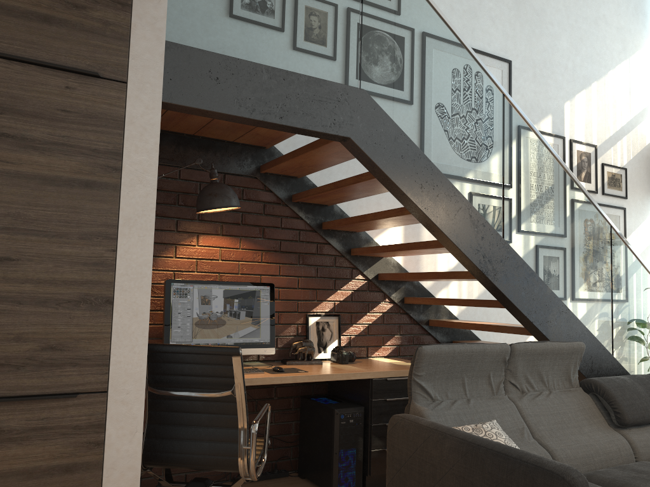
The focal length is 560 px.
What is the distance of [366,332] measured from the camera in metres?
4.23

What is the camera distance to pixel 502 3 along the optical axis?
17.0 feet

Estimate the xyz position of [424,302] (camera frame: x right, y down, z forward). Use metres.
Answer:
(0.74, 0.44, 4.19)

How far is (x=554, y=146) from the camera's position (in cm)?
541

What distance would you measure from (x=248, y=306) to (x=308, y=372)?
1.89 ft

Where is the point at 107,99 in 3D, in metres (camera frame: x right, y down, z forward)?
(-0.81, -0.54, 2.09)

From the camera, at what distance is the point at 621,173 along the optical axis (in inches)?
233

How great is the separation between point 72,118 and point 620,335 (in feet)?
12.0

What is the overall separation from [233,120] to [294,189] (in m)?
1.43

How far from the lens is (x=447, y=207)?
10.2 ft

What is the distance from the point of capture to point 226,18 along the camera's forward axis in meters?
2.57

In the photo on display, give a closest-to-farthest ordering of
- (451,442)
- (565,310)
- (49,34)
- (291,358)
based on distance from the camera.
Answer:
(49,34) < (451,442) < (565,310) < (291,358)

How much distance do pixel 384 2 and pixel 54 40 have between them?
1.74m

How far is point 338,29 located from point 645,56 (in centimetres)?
503

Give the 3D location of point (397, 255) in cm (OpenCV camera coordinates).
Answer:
(53, 9, 411)

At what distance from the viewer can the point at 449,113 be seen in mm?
3216

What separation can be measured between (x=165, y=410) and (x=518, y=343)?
190 centimetres

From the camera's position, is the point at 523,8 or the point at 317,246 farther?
the point at 523,8

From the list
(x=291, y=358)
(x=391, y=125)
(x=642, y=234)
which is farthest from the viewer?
(x=642, y=234)

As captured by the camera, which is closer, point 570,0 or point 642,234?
point 570,0

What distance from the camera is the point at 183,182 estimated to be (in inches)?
142

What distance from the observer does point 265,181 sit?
12.7 feet
